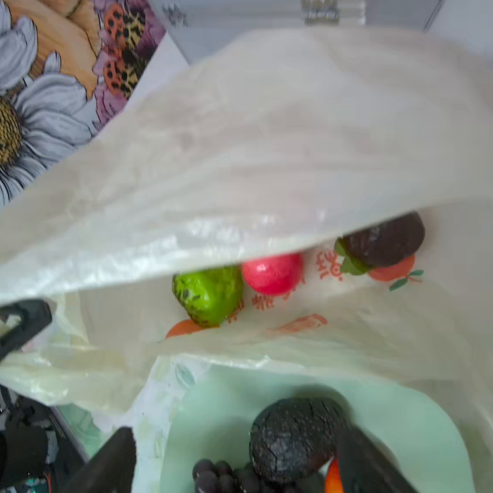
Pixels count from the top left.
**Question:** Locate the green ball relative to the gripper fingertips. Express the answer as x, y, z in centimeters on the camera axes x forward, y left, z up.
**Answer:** (18.3, 2.5, 3.4)

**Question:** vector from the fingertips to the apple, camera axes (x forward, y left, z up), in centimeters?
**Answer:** (16.7, -3.3, 5.3)

